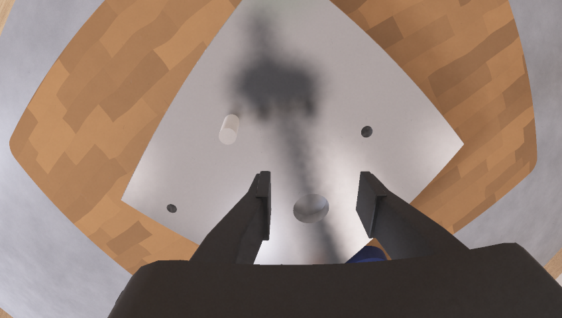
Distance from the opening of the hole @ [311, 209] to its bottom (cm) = 1 centimetre
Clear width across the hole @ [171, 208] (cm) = 1 centimetre
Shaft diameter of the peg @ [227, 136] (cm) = 1 centimetre
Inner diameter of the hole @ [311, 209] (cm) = 3 centimetres
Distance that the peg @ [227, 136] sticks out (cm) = 3 centimetres
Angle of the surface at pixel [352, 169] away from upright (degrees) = 90 degrees
